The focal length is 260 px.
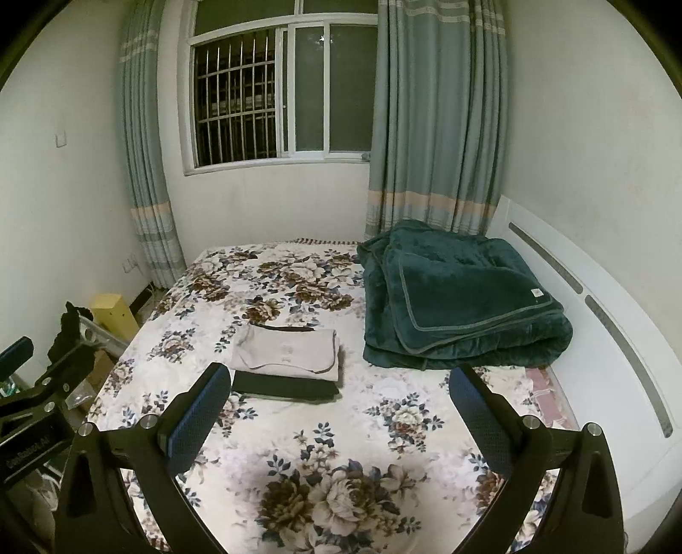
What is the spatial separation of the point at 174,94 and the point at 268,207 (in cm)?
123.9

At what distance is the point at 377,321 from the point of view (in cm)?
94.1

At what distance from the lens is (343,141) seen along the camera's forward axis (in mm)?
1601

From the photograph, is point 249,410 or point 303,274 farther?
point 303,274

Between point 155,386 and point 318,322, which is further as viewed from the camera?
point 318,322

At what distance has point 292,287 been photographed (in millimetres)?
1292

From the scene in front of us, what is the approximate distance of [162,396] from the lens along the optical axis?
2.402ft

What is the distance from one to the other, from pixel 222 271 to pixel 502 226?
1736 mm

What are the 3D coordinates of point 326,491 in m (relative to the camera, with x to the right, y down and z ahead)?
(-0.027, 0.516, 0.537)

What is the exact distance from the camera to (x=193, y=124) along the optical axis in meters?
1.52

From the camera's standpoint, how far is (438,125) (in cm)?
130.0

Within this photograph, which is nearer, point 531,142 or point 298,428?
point 298,428

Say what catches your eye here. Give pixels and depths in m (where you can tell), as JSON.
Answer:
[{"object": "dark garment", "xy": [286, 387], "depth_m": 0.753}, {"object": "white headboard", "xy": [597, 324]}, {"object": "beige garment", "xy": [287, 354], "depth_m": 0.816}]

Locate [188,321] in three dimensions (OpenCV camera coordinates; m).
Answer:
(-0.672, 0.137, 1.059)

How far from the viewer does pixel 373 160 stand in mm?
1483

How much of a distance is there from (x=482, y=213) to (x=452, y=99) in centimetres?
79.8

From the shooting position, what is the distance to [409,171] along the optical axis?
149.7cm

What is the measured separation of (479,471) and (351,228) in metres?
1.61
